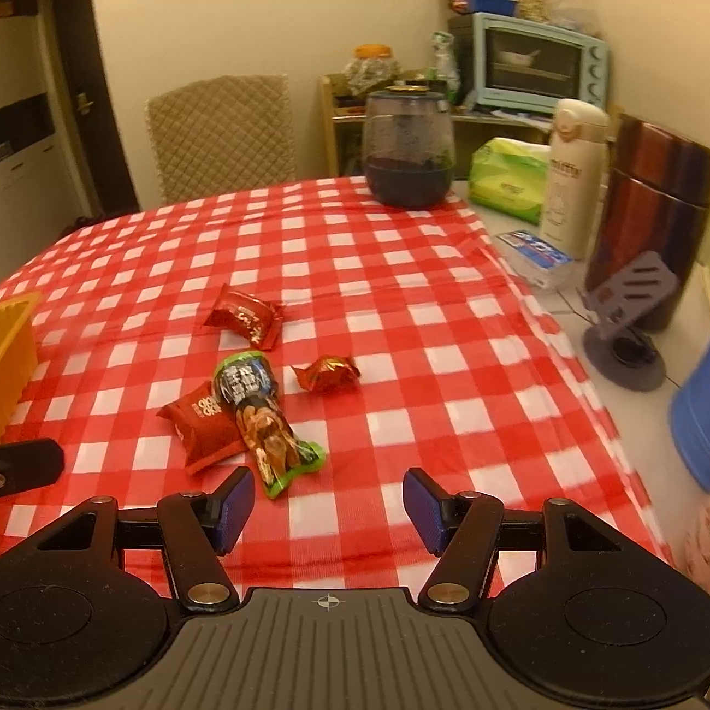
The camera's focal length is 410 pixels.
> If the photo were read like a map with north at the top, which of the red packet at (202, 424) or the dark jar would be further south?
(1) the dark jar
(2) the red packet
2
> If a tape measure were stretched from the small red candy at (326, 375) to the red packet at (202, 424), which way would it unroll in the image, right or left?
(1) left
(2) right
1
> Someone faces the lens and wants the long green-edged snack bar. Starting from the dark jar, which way should they reach, their right or left?
(1) right
(2) left
1
> If a line-scan sensor read this frame column by column starting from the left edge, which would it capture first, the red packet at (202, 424) or the small red candy at (326, 375)?
(1) the small red candy
(2) the red packet
2
> Is the x-value of the dark jar larger than that of the long green-edged snack bar in the image?
(1) yes
(2) no
1
> If a lamp at the camera lit two equally pale objects, which would get less light, the dark jar or the red packet at (202, 424)?
(1) the red packet
(2) the dark jar
2
